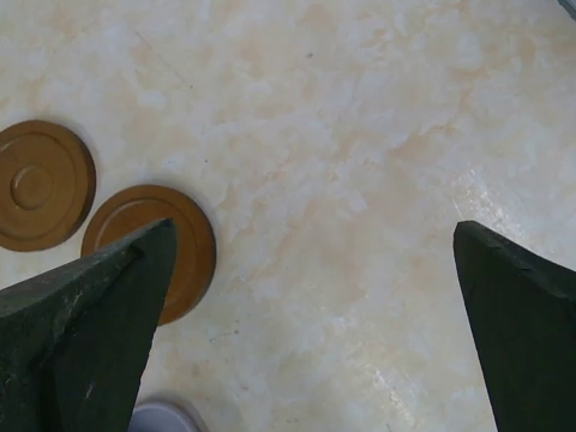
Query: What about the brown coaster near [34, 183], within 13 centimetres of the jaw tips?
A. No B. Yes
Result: A.
